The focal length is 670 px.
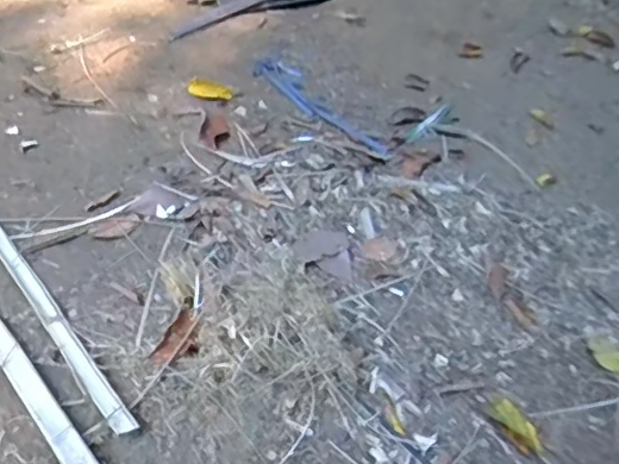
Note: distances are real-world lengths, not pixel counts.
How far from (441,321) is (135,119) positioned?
2.458 ft

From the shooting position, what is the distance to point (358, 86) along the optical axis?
1.726 m

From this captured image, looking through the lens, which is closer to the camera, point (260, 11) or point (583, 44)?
point (260, 11)

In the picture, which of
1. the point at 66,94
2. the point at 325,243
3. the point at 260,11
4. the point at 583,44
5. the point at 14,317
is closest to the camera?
the point at 14,317

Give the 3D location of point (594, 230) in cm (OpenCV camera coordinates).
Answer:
(55.9, -0.1, 140.0)

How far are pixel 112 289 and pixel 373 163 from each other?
1.978 ft

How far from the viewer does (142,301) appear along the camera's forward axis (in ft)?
3.273

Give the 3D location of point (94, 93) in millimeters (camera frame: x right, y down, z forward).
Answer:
(-475, -307, 1465)

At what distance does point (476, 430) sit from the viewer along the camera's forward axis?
948 millimetres

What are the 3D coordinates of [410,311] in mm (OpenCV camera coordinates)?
(163, 130, 1115)

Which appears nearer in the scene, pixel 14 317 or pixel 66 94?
pixel 14 317

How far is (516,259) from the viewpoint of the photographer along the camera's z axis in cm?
126.1

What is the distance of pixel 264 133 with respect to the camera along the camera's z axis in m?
1.432

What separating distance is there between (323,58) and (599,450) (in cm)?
117.8

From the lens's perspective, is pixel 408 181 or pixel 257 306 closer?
pixel 257 306

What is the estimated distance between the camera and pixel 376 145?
1.427 metres

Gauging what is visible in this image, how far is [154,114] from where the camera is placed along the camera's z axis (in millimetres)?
1423

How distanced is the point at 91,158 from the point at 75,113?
18.0cm

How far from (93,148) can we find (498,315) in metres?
0.812

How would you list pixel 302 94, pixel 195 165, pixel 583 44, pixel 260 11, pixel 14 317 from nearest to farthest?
pixel 14 317, pixel 195 165, pixel 302 94, pixel 260 11, pixel 583 44

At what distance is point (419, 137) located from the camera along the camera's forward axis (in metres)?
1.562

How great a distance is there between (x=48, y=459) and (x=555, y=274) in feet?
3.016

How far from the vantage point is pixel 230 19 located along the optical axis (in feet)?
6.207
